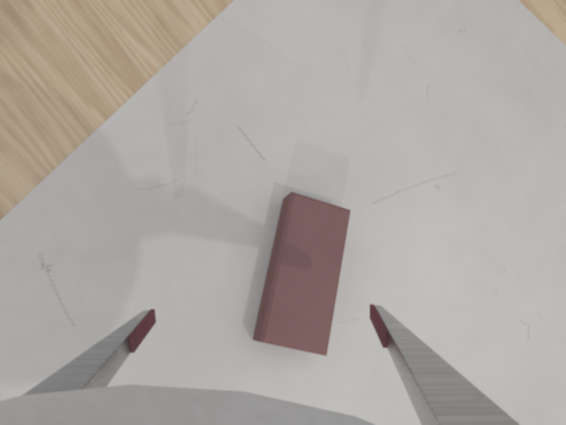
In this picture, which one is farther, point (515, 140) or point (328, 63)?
point (515, 140)

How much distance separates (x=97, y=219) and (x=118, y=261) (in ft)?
0.058

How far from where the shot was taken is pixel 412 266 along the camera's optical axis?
0.191 meters

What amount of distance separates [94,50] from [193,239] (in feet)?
0.284

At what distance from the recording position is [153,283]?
154 mm

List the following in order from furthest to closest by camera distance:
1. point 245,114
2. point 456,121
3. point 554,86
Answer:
point 554,86 > point 456,121 > point 245,114

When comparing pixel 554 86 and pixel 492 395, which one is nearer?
pixel 492 395

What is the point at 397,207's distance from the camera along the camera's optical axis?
19.5 centimetres

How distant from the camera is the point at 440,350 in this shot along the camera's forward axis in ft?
0.609

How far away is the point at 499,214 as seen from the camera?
0.701 ft

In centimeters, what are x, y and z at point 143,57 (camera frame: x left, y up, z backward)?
(5.8, 6.5, -17.3)

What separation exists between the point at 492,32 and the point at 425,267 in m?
0.152

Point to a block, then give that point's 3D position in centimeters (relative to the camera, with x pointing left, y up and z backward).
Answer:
(302,275), at (-0.8, -2.4, -15.8)

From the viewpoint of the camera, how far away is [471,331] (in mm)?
193

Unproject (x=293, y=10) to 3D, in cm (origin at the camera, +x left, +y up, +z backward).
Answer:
(-0.5, 9.9, -20.1)

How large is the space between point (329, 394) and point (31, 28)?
18.6 cm

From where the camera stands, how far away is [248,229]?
170mm

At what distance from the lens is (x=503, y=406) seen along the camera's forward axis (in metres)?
0.189
